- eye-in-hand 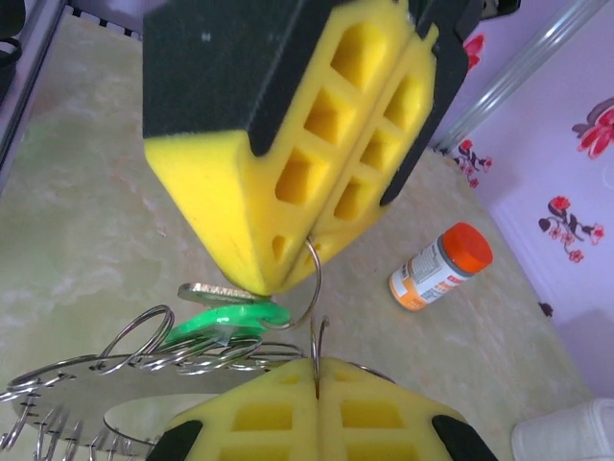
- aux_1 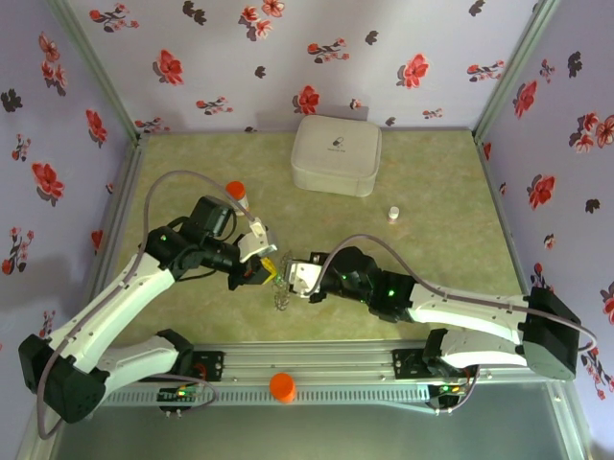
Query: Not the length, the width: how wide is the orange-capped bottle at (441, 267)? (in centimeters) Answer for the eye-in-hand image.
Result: About 4.9 centimeters.
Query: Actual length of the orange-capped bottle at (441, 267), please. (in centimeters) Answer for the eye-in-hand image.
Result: About 11.5 centimeters.
